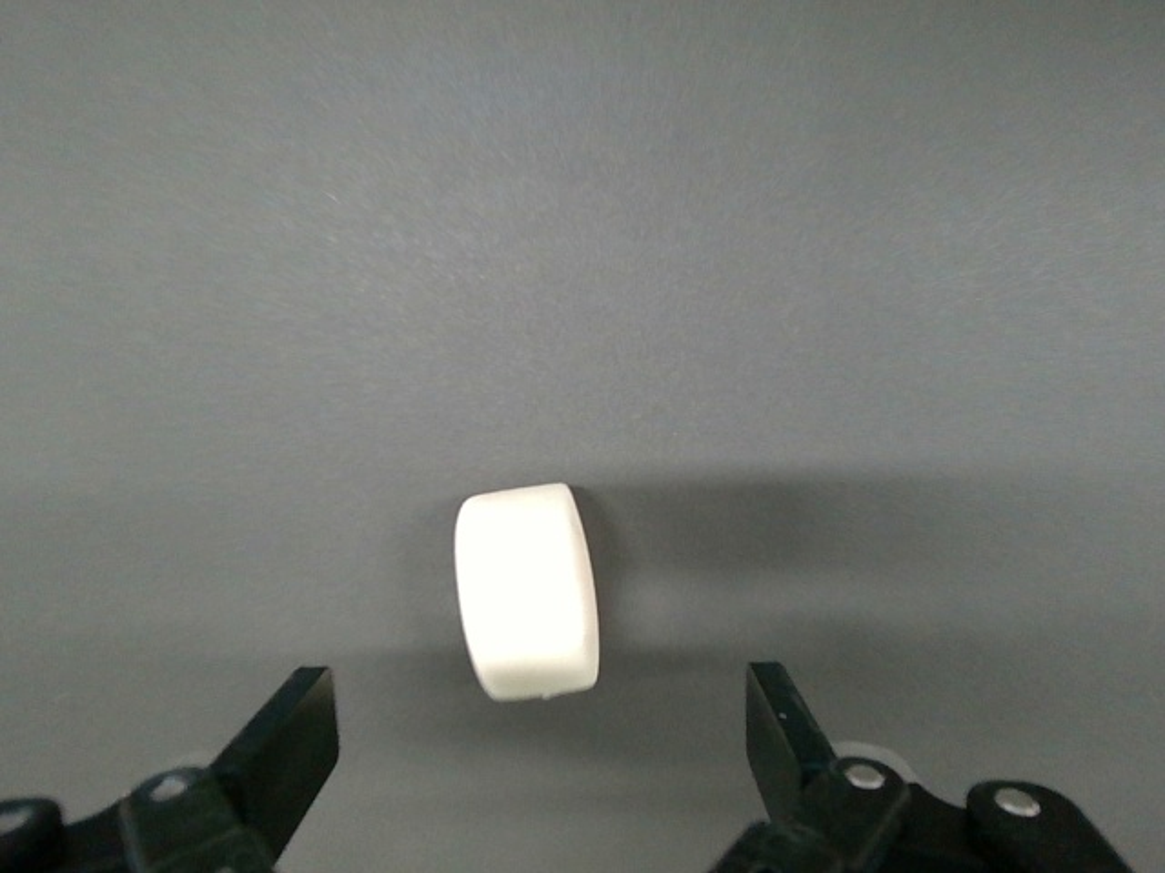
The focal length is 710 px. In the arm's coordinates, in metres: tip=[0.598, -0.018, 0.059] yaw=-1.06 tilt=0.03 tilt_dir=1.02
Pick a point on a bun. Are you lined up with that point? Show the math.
Bun: at (526, 590)
Spot straight below the gripper: (552, 662)
Error right in the picture ≈ -0.006 m
Error up in the picture ≈ 0.020 m
Picture right, in the arm's axes = (cos(yaw), sin(yaw)) = (cos(-1.06), sin(-1.06)) = (0.489, -0.872)
Picture up, in the arm's axes = (-sin(yaw), cos(yaw)) = (0.872, 0.489)
Move = error right · picture right + error up · picture up = -0.006 · (0.489, -0.872) + 0.020 · (0.872, 0.489) = (0.015, 0.015) m
Target = tip + move = (0.598, -0.018) + (0.015, 0.015) = (0.613, -0.003) m
Length of the move = √(0.015² + 0.015²) = 0.021 m
Lined up (within 0.02 m)? 0.021 ≥ 0.02, so no
